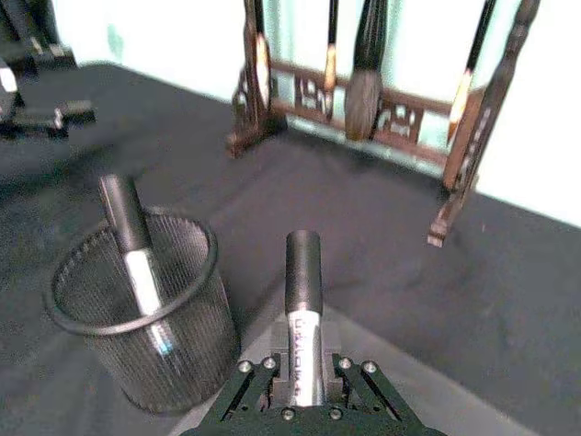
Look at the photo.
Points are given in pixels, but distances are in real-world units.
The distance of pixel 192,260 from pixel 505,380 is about 0.21 meters.
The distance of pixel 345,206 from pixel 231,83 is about 0.30 meters.
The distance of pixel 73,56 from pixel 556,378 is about 0.47 meters.
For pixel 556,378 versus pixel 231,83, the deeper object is pixel 231,83.
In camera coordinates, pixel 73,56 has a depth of 0.34 meters.
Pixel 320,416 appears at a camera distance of 0.10 meters.
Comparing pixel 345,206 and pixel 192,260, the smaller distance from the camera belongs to pixel 192,260.
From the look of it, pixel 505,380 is 0.23 meters from the camera.
